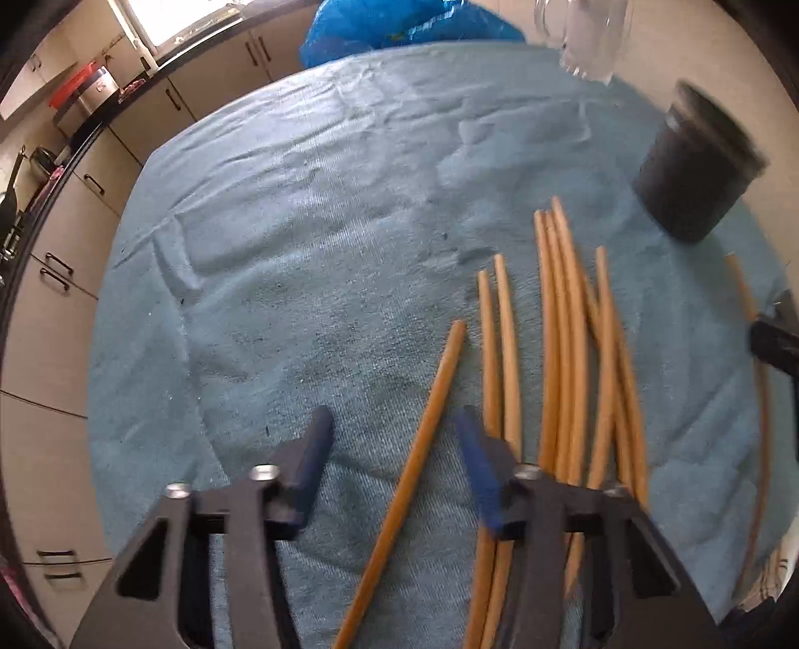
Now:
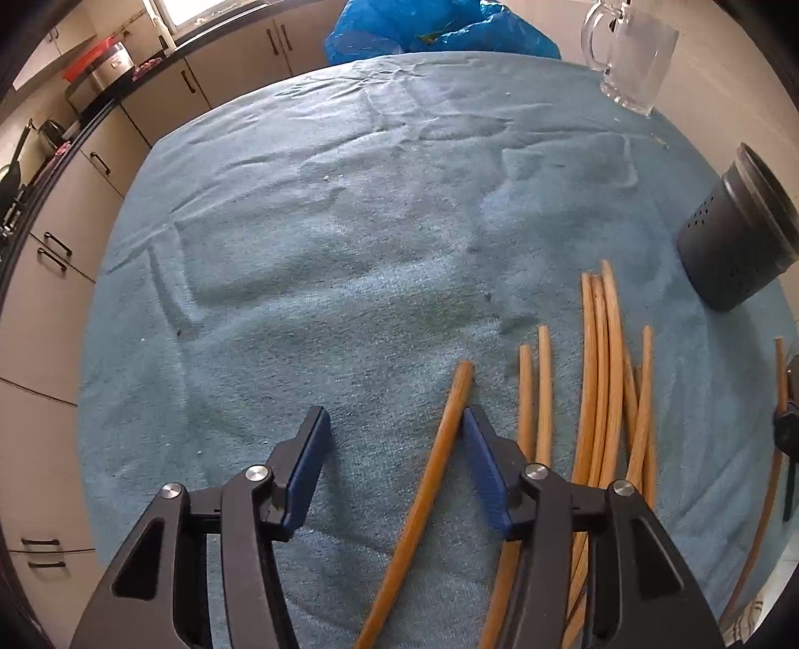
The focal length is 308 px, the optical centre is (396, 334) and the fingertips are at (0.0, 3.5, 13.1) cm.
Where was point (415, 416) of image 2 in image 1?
[386, 338]
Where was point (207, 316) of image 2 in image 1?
[206, 283]
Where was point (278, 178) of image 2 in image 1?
[264, 168]
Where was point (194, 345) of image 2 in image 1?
[194, 308]
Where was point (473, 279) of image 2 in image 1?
[431, 224]
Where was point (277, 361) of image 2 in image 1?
[267, 308]
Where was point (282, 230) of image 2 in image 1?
[269, 207]
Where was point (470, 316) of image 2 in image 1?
[430, 252]
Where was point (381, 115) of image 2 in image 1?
[351, 107]
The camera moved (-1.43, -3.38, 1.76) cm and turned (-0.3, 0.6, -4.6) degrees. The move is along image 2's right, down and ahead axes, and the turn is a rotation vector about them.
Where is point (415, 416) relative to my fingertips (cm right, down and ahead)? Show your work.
Same point in image 1: (386, 338)
Lens distortion: small
Without the rotation = (386, 338) rotated by (0.3, -0.6, 4.6) degrees = (383, 335)
Shift in y = 335 - 416 = -81 px
Pixels from centre = 335 - 334 = 1 px
Depth = (focal length · move down - pixels from centre · move ahead) / shift = (308 · (-3.38) - 1 · 1.76) / (-81) = (-1041.04 - 1.76) / (-81) = -1042.8 / (-81) = 12.9 cm
Right of the camera = (x - centre x) · depth / focal length = (415 - 396) · 12.9 / 308 = 0.8 cm
Down from the camera = (y - centre y) · depth / focal length = (416 - 334) · 12.9 / 308 = 3.4 cm
From the fingertips = (right, down, depth) - fingertips = (0.8, 3.4, 12.9) - (0.0, 3.5, 13.1) = (0.8, -0.1, -0.2) cm
If I closed now, would that point be between the fingertips? yes
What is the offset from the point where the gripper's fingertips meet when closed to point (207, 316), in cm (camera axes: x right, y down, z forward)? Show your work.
Same point in image 1: (206, 283)
Lens distortion: too large to triangulate
Estimated depth ≈ 15.1 cm
Right of the camera ≈ -10.8 cm
Down from the camera ≈ -1.0 cm
From the fingertips = (right, down, depth) - fingertips = (-10.8, -1.0, 15.1) - (0.0, 3.5, 13.1) = (-10.8, -4.5, 2.0) cm
If I closed now, would that point be between the fingertips? no
